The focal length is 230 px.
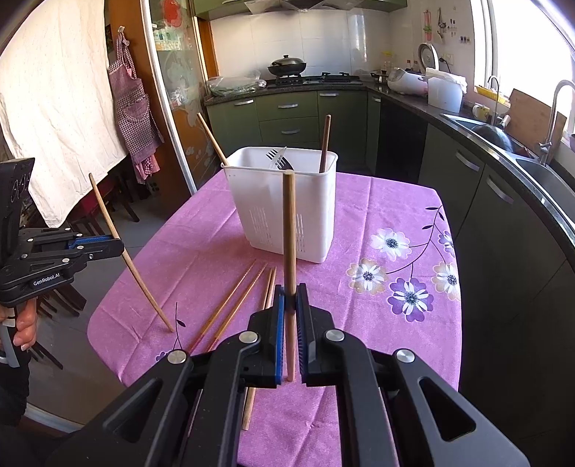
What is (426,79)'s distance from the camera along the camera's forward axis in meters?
0.85

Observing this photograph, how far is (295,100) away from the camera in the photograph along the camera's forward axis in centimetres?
151.8

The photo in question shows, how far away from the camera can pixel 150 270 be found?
0.37 meters

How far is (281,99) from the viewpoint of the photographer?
1.51 metres

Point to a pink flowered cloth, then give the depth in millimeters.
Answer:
(376,201), 445 millimeters

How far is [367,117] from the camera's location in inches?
62.61

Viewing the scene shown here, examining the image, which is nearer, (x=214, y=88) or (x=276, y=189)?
(x=276, y=189)

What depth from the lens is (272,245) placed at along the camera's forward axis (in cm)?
35.4

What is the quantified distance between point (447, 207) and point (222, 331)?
3.000ft

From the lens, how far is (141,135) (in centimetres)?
106.4

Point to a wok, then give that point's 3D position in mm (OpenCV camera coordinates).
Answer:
(288, 65), at (9, -1339, 1444)

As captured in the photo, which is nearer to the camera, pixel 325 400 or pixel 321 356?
pixel 321 356

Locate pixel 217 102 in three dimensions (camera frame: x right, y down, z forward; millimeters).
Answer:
(-541, -1027, 1510)

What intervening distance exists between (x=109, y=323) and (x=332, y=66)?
2385 mm

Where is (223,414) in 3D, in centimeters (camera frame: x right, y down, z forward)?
(-1.7, 4.7, 4.4)

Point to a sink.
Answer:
(547, 179)

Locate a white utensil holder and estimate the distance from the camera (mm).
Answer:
[261, 207], 302 mm

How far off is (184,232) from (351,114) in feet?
5.43

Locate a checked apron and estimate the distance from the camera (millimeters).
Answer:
(131,102), 907 millimeters

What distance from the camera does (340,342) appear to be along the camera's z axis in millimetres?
73

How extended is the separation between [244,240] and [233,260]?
0.156ft

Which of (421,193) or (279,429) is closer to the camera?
(279,429)
